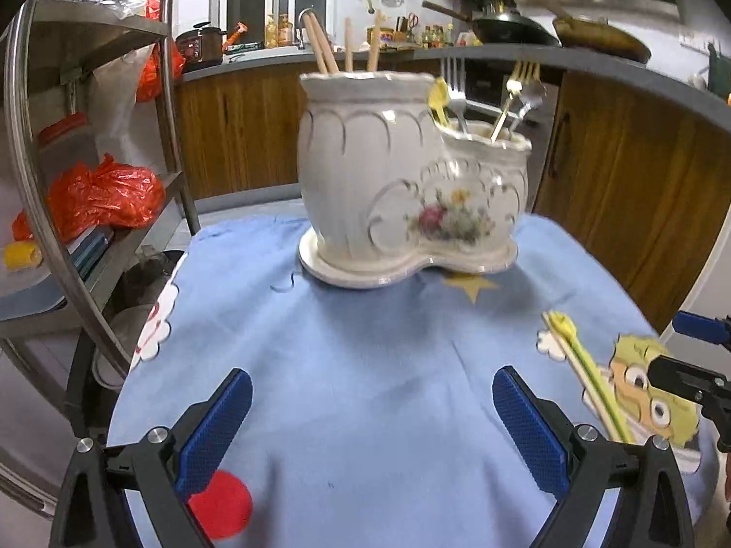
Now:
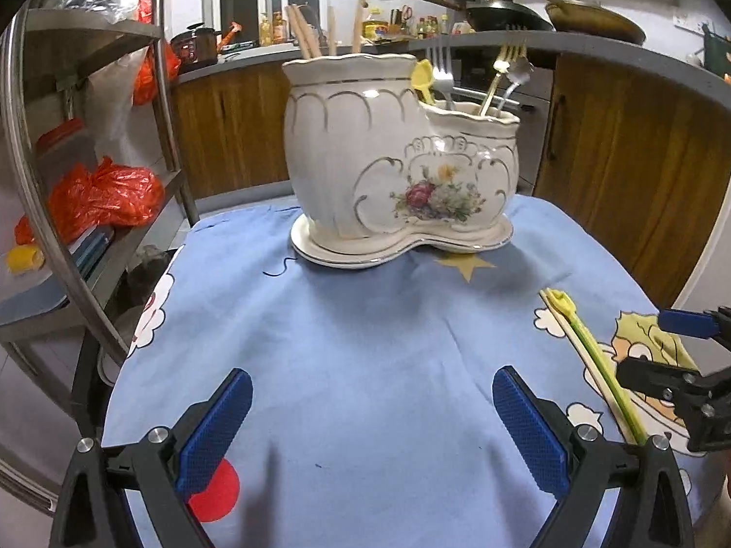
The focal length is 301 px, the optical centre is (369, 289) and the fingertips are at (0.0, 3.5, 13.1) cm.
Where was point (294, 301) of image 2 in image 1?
[301, 319]
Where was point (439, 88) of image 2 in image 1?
[452, 108]
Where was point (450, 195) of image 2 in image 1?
[461, 219]
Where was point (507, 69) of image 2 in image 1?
[520, 91]
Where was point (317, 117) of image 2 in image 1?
[335, 135]
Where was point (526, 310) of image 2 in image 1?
[529, 330]
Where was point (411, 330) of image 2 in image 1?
[418, 352]
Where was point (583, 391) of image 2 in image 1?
[580, 412]
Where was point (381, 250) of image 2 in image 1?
[390, 269]
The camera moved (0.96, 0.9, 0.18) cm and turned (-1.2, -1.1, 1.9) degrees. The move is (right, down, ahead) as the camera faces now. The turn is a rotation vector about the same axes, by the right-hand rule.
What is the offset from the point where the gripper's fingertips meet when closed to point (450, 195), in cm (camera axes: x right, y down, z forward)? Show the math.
Same point in image 1: (461, 219)
Lens distortion: small
Without the rotation = (461, 219) rotated by (1.2, 1.1, -1.9) degrees = (465, 209)
Shift in x = 465 - 450 = 15 px
Pixels from centre = 465 - 369 = 96 px
Depth = (focal length · move right - pixels from centre · move ahead) / shift = (301 · 0.96 - 96 · 0.18) / 15 = (288.96 - 17.28) / 15 = 271.68 / 15 = 18.1 cm
Right of the camera ≈ 5.1 cm
Down from the camera ≈ -6.0 cm
Offset = (right, down, depth) - fingertips = (5.1, -6.0, 18.1) - (0.0, 3.5, 13.1) = (5.1, -9.5, 5.0) cm
Would the fingertips close on that exact spot? no
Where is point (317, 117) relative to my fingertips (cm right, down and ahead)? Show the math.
Same point in image 1: (335, 135)
Lens distortion: too large to triangulate
Depth ≈ 14.4 cm
Right of the camera ≈ -2.9 cm
Down from the camera ≈ -9.5 cm
Offset = (right, down, depth) - fingertips = (-2.9, -9.5, 14.4) - (0.0, 3.5, 13.1) = (-2.9, -13.0, 1.3) cm
Would the fingertips close on that exact spot? no
